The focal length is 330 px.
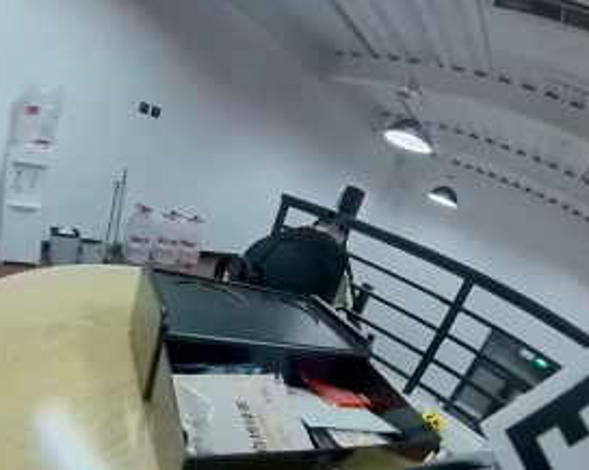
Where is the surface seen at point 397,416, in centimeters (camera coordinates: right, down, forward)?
(10.8, 17.1, 28.7)

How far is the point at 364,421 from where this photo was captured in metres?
0.276

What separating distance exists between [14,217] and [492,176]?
21.610 ft

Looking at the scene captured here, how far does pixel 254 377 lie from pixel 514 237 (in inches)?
248.77

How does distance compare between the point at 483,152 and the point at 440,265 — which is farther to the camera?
the point at 483,152

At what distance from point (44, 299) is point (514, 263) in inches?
250.88

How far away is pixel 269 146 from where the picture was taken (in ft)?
13.144

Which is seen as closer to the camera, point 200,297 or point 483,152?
point 200,297

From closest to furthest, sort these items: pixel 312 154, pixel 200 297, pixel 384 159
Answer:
pixel 200 297 < pixel 312 154 < pixel 384 159

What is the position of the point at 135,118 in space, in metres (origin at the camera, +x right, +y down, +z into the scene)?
(-1.293, -1.065, 2.688)

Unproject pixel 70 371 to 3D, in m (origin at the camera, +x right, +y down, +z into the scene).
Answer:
(-0.203, 0.112, 0.234)

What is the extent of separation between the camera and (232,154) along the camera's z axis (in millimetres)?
3635

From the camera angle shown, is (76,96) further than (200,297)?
Yes

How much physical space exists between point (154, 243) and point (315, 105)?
8.975 feet

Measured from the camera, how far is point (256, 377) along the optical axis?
260mm

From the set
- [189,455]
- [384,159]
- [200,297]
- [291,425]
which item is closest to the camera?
[189,455]

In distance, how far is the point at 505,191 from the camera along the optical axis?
5535 mm

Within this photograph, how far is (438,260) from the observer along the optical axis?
1.914m

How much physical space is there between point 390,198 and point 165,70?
188.48 inches

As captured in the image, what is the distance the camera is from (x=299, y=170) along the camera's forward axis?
4505mm

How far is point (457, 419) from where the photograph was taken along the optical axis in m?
1.782

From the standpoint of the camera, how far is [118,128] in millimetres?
2584

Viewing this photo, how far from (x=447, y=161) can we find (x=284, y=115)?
3.442 metres
